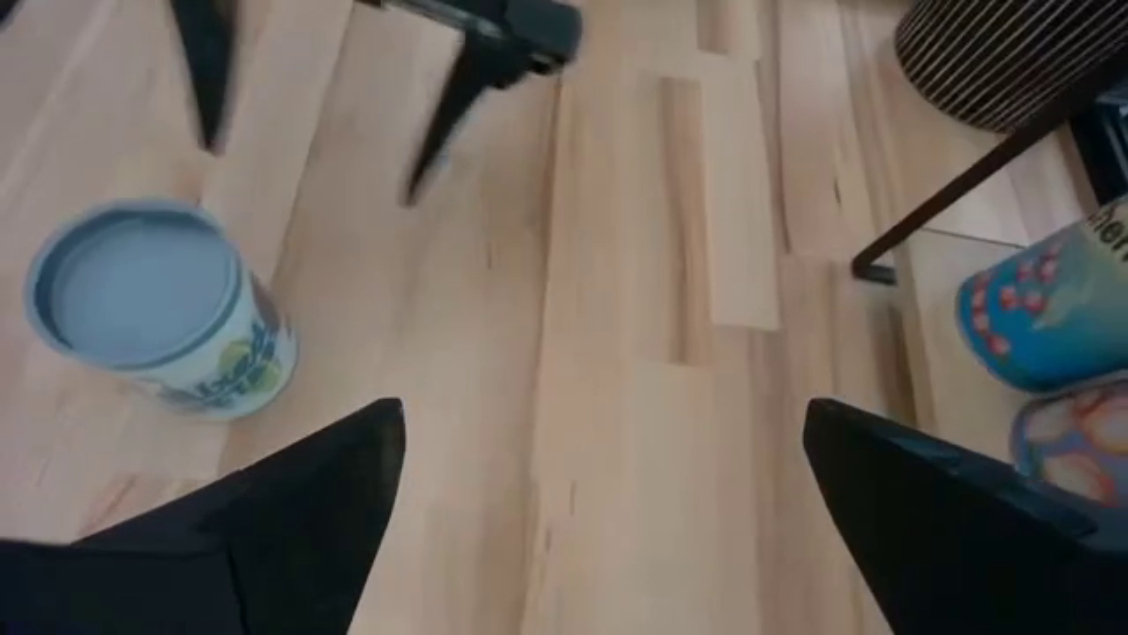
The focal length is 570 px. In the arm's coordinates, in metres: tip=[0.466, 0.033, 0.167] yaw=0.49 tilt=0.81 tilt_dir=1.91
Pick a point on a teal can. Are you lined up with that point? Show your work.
Teal can: pixel (1044, 302)
Spot straight below the gripper: (527, 516)
Error right in the picture ≈ 0.217 m
Error up in the picture ≈ 0.082 m
Picture right, in the arm's axes = (cos(yaw), sin(yaw)) = (cos(0.49), sin(0.49)) = (0.882, 0.471)
Picture up, in the arm's axes = (-sin(yaw), cos(yaw)) = (-0.471, 0.882)
Move = error right × picture right + error up × picture up = 0.217 × (0.882, 0.471) + 0.082 × (-0.471, 0.882) = (0.153, 0.175) m
Goal = tip + move = (0.466, 0.033) + (0.153, 0.175) = (0.619, 0.208) m
Distance to move = √(0.153² + 0.175²) = 0.232 m
Lined up (within 0.02 m)? 0.232 ≥ 0.02, so no
